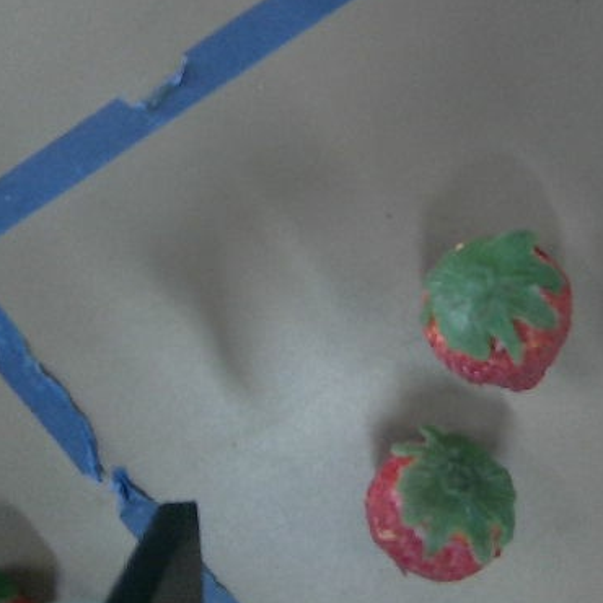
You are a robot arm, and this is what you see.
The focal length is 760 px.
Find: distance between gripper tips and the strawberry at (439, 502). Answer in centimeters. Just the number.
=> 0.6
